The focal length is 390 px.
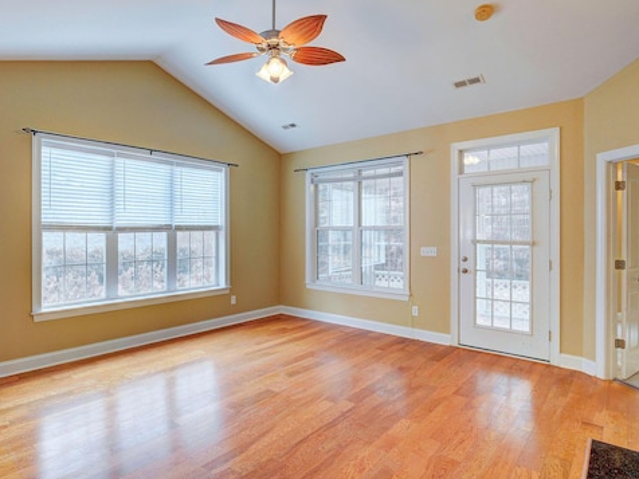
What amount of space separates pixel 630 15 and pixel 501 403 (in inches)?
120

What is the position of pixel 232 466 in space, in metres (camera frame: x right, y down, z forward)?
(-0.51, 1.31, 2.22)

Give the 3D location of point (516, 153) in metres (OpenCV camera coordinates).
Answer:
(2.09, -0.93, 4.39)

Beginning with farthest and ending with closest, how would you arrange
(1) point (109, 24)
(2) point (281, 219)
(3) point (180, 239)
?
(2) point (281, 219) → (3) point (180, 239) → (1) point (109, 24)

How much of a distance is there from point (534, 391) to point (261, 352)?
259 centimetres

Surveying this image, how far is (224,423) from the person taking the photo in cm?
270

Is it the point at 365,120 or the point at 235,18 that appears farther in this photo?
the point at 365,120

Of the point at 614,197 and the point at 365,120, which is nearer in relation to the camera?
the point at 614,197

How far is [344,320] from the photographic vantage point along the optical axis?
5667 millimetres

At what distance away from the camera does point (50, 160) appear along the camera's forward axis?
3614mm

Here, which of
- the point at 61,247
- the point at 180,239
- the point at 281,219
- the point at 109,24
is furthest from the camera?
the point at 281,219

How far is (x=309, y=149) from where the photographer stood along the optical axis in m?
5.93

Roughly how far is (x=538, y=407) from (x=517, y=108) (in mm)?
2911

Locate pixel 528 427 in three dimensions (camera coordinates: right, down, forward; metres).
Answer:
(1.42, 1.30, 2.86)

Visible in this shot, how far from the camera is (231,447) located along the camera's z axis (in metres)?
2.41

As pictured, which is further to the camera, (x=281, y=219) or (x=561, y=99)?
(x=281, y=219)

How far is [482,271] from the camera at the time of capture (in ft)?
15.0

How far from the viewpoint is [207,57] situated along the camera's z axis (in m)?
4.13

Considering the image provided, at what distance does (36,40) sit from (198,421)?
338 cm

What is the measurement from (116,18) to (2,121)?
4.83 ft

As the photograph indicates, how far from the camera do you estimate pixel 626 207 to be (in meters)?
3.83

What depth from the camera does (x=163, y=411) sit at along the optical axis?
282cm

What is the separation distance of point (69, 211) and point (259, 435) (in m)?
2.96
